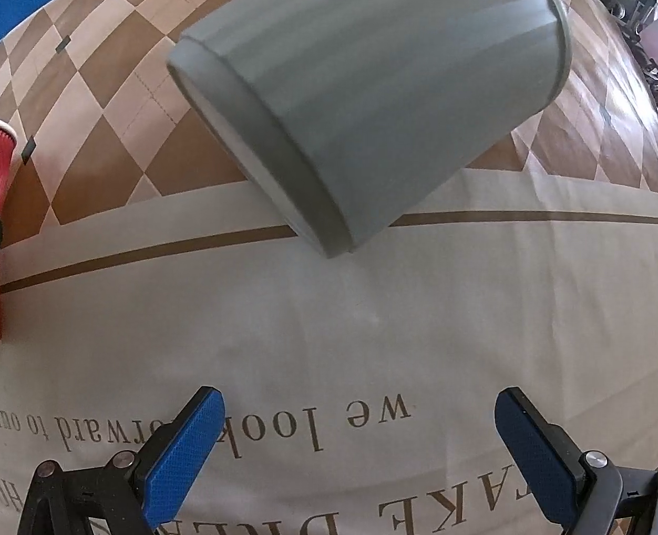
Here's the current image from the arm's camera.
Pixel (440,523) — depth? 11.9cm
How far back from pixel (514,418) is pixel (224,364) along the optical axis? 3.2cm
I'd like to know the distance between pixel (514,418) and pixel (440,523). 8.6cm
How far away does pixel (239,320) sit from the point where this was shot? 12.1cm
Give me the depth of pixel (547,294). 13.1cm
